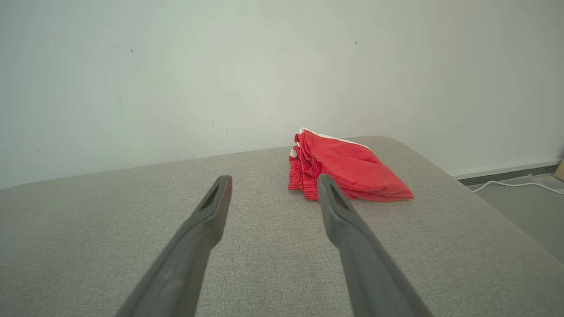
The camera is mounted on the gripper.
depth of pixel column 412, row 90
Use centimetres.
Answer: About 61.6 centimetres.
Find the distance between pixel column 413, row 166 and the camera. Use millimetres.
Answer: 398 millimetres, roughly.
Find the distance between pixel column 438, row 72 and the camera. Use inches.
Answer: I'd estimate 23.6 inches.
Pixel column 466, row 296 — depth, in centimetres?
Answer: I'd say 19.7 centimetres.
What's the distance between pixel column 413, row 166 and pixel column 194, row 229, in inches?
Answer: About 16.7 inches apart.
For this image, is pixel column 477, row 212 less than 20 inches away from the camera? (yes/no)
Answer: Yes.
